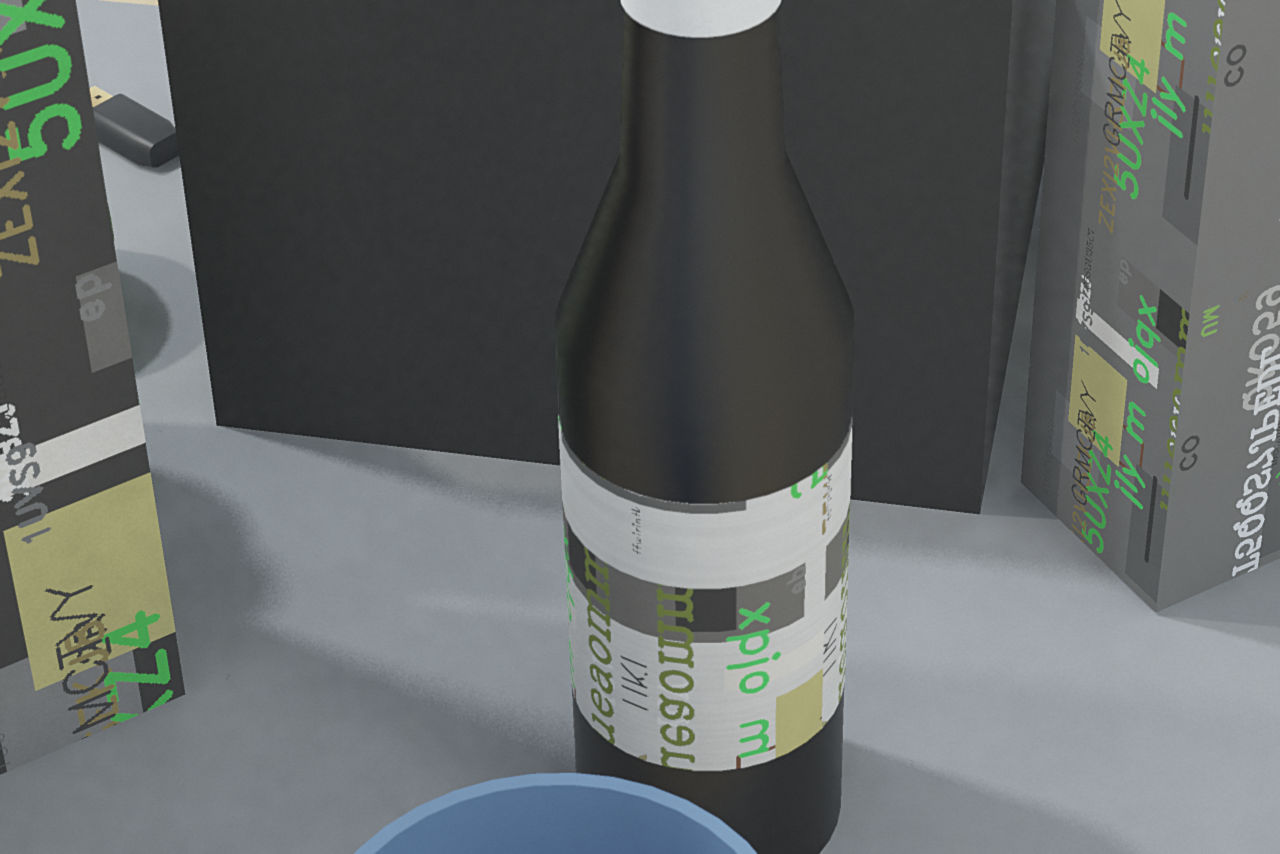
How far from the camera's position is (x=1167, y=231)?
70.1 centimetres

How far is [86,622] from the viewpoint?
0.718m

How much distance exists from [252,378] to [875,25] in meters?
0.201

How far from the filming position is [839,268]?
75.3cm

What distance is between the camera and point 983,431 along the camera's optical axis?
2.544ft

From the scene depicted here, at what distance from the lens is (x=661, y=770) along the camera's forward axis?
674mm

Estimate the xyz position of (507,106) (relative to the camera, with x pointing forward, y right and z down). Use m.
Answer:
(0.742, -0.031, -0.075)

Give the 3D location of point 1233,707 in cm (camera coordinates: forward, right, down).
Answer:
(73.8, 13.9, 6.6)

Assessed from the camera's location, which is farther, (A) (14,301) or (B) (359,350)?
(B) (359,350)

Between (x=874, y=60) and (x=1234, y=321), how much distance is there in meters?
0.100

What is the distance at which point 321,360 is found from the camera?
80.4 centimetres

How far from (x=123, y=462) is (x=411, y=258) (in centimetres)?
11.0

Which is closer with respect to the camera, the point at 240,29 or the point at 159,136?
the point at 240,29

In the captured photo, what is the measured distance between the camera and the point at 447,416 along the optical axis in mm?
808

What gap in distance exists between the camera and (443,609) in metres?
0.770

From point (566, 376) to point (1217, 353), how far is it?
0.173 metres

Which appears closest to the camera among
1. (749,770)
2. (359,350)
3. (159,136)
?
(749,770)
